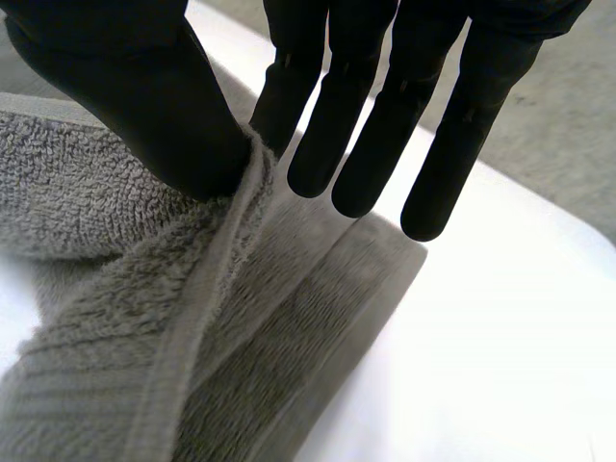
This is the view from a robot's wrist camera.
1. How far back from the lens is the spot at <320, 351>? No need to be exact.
22 centimetres
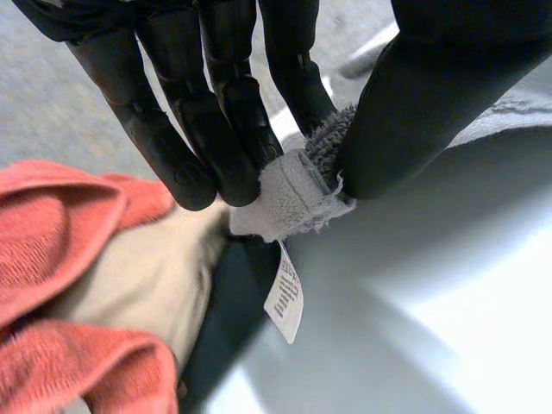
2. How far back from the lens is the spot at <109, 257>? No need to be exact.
23 centimetres
